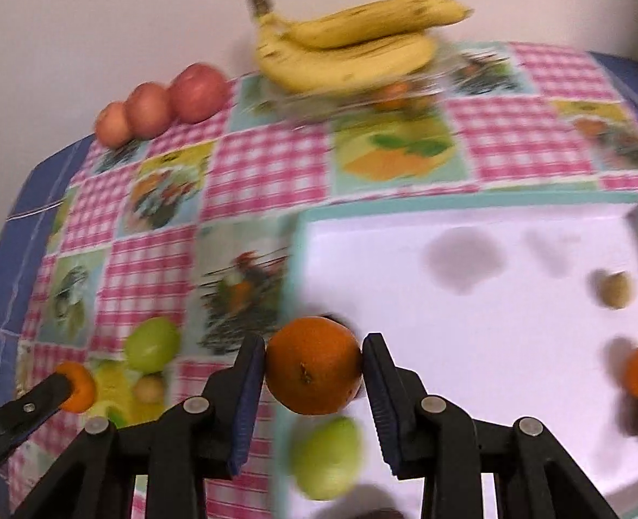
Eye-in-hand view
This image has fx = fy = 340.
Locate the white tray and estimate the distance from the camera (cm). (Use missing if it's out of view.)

475,232, 22.0 cm

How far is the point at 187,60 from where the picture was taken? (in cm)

The depth is 38.6 cm.

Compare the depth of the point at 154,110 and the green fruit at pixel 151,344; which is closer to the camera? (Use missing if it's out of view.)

The green fruit at pixel 151,344 sits closer.

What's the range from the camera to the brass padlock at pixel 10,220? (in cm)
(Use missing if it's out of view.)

missing

